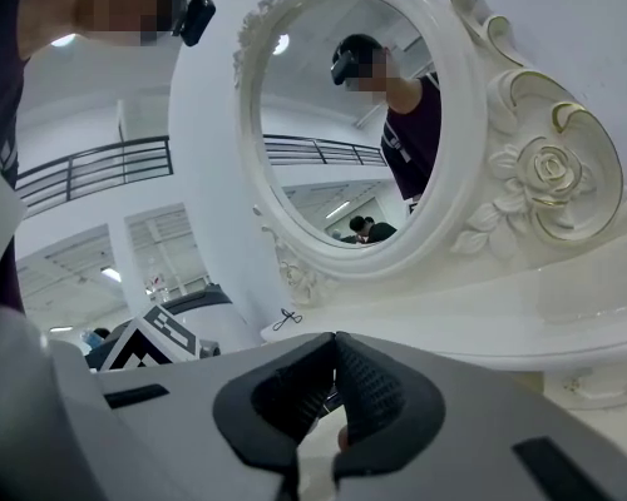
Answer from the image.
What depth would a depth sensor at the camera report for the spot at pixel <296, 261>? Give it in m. In this image, the depth of the spot at pixel <296, 261> is roughly 0.469 m.
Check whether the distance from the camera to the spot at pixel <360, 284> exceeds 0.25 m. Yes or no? yes
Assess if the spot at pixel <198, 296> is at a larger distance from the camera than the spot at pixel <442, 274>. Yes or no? yes
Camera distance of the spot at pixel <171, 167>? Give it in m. The distance from the camera to the spot at pixel <171, 167> comes out to 2.319 m.
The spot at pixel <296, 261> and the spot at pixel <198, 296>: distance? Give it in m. The spot at pixel <198, 296> lies at a distance from the spot at pixel <296, 261> of about 0.547 m.
